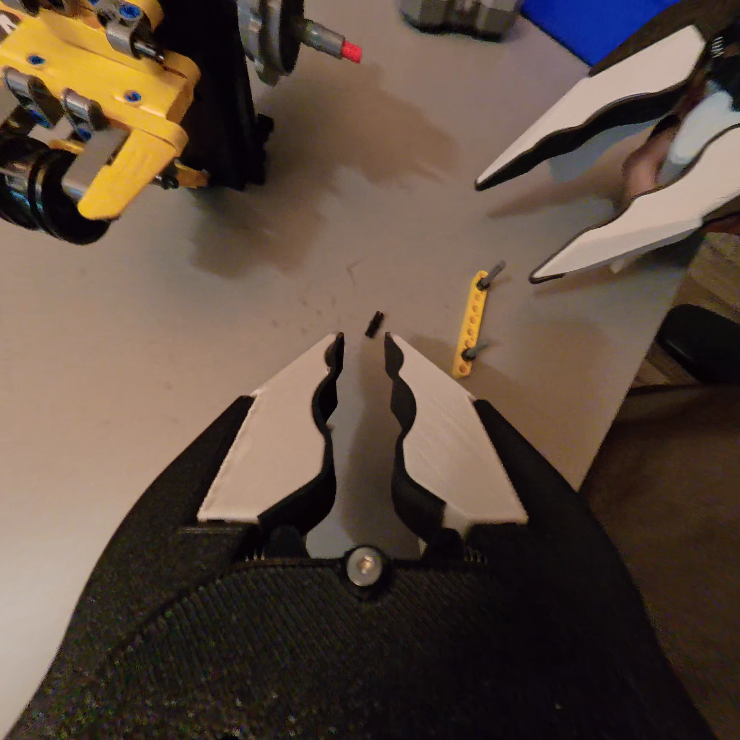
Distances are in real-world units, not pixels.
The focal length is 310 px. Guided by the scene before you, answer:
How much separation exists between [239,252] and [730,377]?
1.539ft

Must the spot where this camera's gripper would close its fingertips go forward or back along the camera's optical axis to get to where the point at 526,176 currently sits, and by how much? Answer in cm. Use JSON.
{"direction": "forward", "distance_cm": 8.3}

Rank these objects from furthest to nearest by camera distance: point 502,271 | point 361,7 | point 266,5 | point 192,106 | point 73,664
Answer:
point 361,7 → point 502,271 → point 192,106 → point 266,5 → point 73,664

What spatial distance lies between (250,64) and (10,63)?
16.7 cm

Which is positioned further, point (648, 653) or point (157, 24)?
point (157, 24)

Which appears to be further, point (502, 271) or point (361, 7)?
point (361, 7)

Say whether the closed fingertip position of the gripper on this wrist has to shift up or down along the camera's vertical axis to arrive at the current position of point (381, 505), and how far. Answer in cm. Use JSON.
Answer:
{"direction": "down", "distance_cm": 8.2}

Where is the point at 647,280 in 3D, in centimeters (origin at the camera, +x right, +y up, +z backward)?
(20.2, 6.5, -22.6)

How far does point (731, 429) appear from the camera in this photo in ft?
0.569

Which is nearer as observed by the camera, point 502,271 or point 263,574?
point 263,574

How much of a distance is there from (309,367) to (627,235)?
152mm

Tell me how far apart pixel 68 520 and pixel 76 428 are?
0.039 m

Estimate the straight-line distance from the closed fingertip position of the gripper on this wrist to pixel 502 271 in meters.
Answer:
0.117

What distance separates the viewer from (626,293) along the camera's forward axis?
8.63 inches

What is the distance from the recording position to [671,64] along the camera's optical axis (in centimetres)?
14.0

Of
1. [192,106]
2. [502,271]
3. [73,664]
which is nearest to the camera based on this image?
[73,664]

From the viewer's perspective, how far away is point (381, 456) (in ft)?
0.531

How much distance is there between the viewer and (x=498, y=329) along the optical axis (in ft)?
0.638

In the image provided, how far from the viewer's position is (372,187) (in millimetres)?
210

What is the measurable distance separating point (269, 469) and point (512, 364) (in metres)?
0.163

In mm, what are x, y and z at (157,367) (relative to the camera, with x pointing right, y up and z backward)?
(-107, 1, -156)

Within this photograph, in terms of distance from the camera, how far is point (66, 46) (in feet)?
0.365

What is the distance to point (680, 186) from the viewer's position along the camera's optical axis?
13.4 cm

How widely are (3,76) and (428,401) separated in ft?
0.542

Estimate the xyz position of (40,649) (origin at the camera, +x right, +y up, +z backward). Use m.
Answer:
(-0.128, -0.108, -0.120)

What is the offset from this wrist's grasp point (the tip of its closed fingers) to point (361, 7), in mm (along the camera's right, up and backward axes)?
(-7, 289, -107)

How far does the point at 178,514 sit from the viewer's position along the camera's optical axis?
6.4 cm
